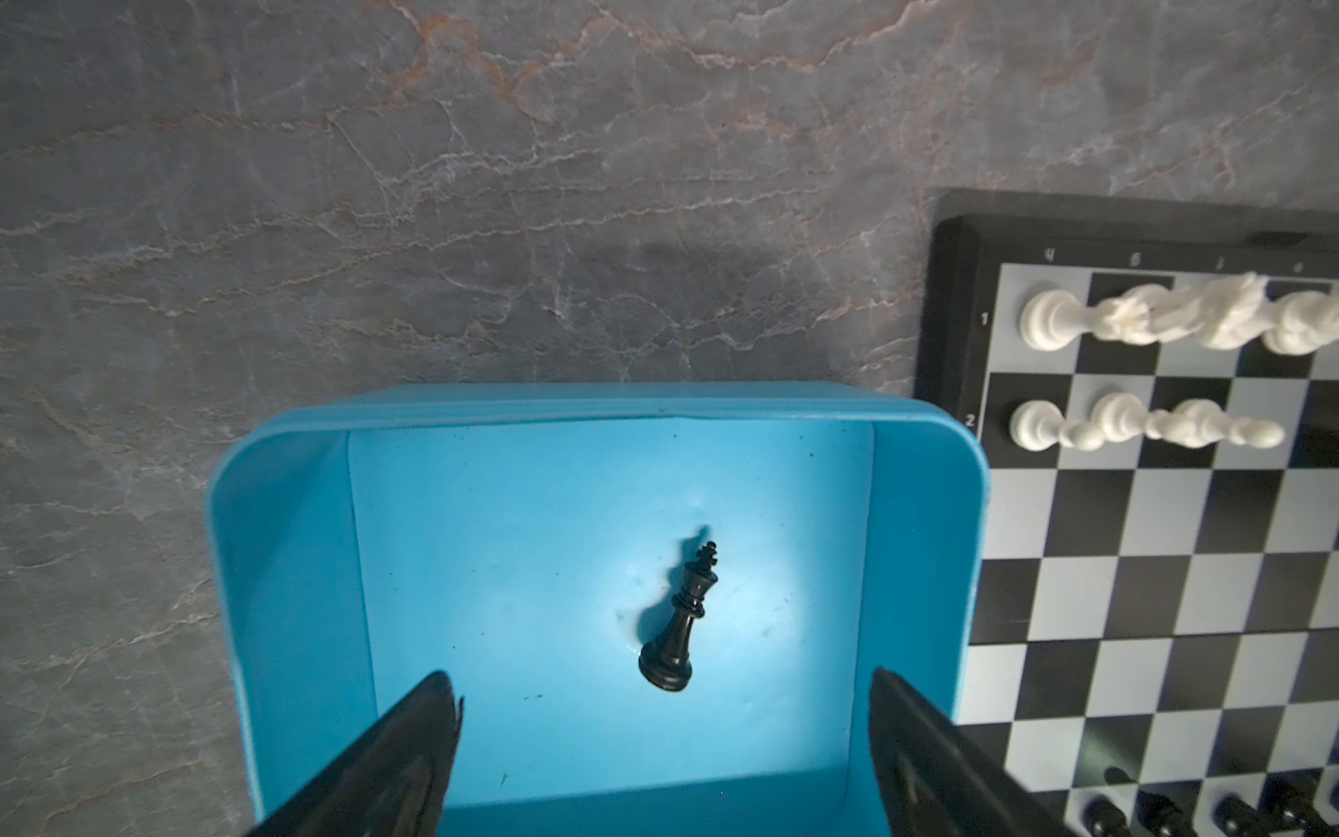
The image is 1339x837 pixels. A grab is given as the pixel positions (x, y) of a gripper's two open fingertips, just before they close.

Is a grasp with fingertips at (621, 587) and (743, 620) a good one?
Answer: Yes

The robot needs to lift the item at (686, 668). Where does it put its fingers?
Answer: [[642, 589], [725, 617]]

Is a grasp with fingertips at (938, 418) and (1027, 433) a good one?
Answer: No

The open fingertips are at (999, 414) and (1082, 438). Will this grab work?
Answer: Yes

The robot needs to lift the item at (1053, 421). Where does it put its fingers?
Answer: [[1025, 478], [1049, 370]]

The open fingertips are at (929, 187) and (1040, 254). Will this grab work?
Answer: No

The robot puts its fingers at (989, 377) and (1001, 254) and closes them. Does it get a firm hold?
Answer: No

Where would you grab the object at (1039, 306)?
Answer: [[1007, 291], [1110, 345]]

